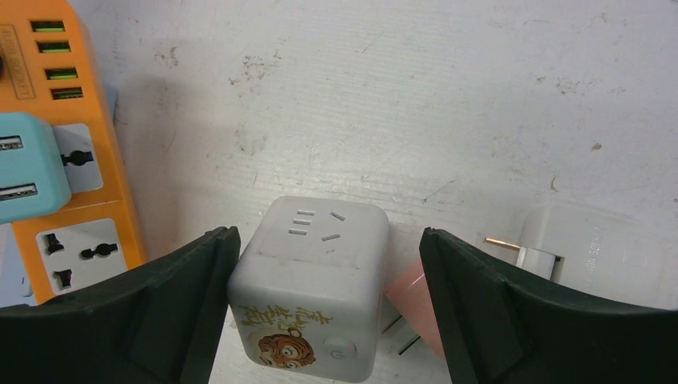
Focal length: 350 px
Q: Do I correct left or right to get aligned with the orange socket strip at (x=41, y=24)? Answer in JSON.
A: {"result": "left"}
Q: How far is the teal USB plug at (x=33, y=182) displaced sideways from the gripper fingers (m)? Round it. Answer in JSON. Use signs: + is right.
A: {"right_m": -0.11}
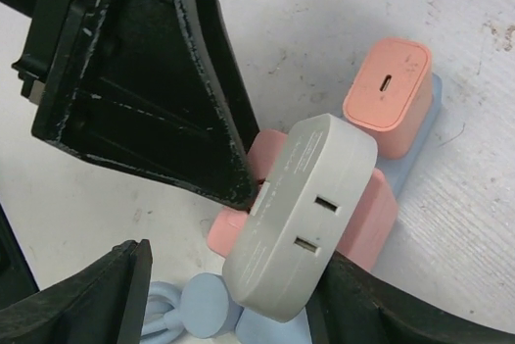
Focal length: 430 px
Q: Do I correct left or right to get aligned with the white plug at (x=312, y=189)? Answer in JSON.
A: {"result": "right"}
